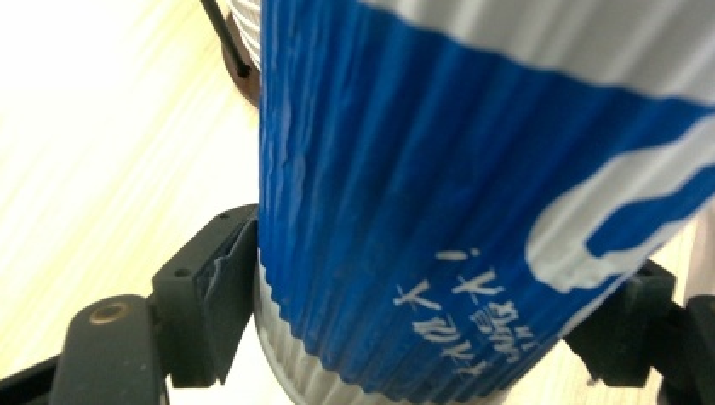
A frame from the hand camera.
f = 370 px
the spot at pixel (406,75) distance from viewpoint - 36 mm.
range the spot at pixel (586,135) to the spot at pixel (217,99) - 226 mm.
the spot at pixel (184,257)/the spot at pixel (57,319) closer to camera - The spot at pixel (184,257).
depth reading for the spot at pixel (217,99) - 226 mm.
distance from the spot at pixel (184,257) to the spot at pixel (406,75) - 56 mm.
the spot at pixel (57,319) distance from the spot at pixel (154,70) - 151 mm.
